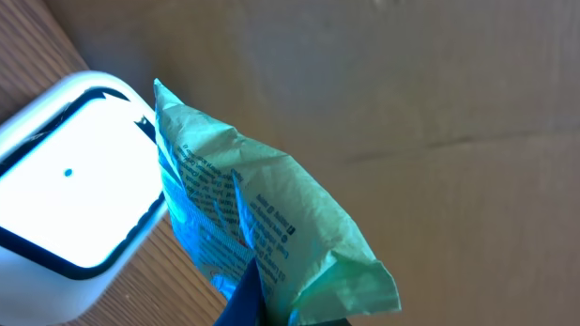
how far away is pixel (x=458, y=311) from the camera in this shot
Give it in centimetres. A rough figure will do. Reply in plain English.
Pixel (x=458, y=311) sits 30cm from the camera.
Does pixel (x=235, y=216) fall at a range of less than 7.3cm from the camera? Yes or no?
No.
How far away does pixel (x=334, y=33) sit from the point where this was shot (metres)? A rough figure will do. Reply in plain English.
Pixel (x=334, y=33) has a depth from the camera of 0.19m.
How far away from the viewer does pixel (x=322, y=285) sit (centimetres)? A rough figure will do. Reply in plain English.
Measured from the camera, pixel (x=322, y=285) is 7cm away.
